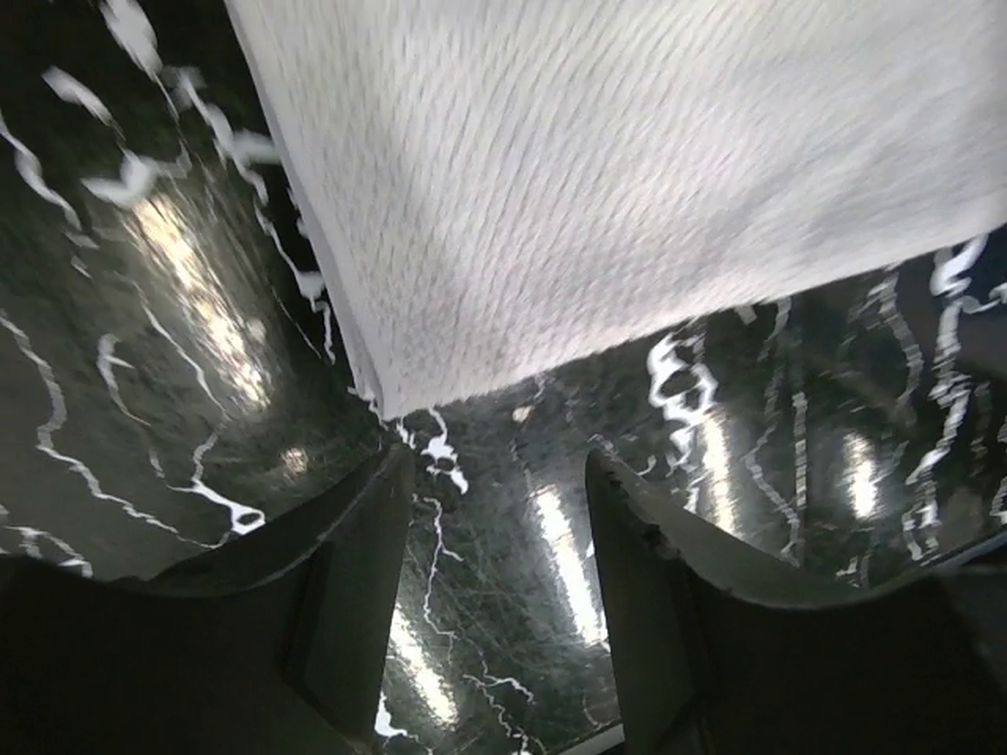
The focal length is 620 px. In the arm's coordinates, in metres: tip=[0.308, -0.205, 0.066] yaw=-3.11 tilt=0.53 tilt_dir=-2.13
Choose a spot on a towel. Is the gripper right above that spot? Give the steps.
Towel: at (537, 181)
Spot straight below the gripper: (462, 402)
Offset right in the image ≈ 0.024 m
Offset up in the image ≈ 0.060 m
Image right, in the arm's axes = (cos(yaw), sin(yaw)) = (cos(-3.11), sin(-3.11)) = (-1.000, -0.032)
Image up, in the arm's axes = (-sin(yaw), cos(yaw)) = (0.032, -1.000)
Move = offset right × image right + offset up × image up = 0.024 × (-1.000, -0.032) + 0.060 × (0.032, -1.000) = (-0.022, -0.061) m
Target = tip + move = (0.308, -0.205) + (-0.022, -0.061) = (0.286, -0.266) m
Length of the move = √((-0.022)² + (-0.061)²) = 0.065 m
Lined up (within 0.02 m)? 0.065 ≥ 0.02, so no
